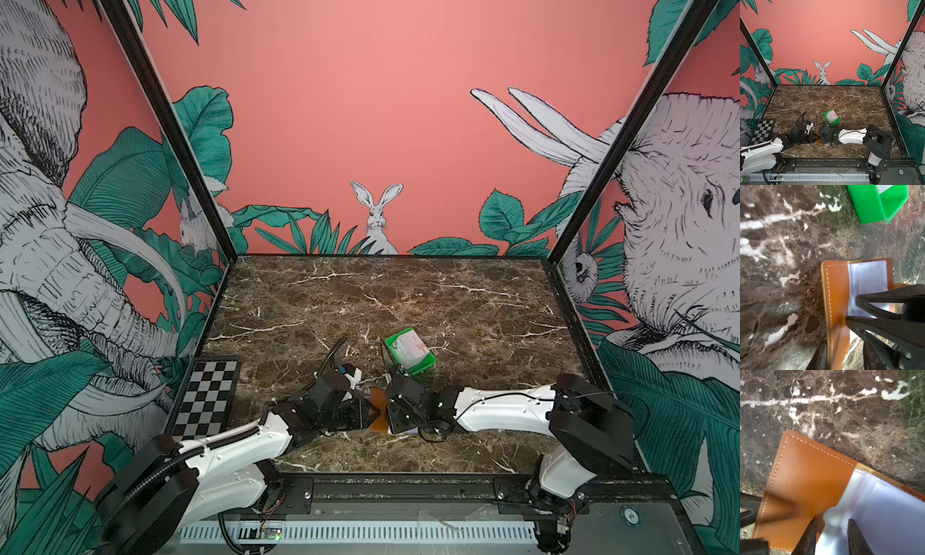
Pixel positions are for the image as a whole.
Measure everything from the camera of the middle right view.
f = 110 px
(1) Which one's nearer to the gripper jaws — the card holder located at (836, 291) or the tray located at (867, 205)?
Solution: The card holder
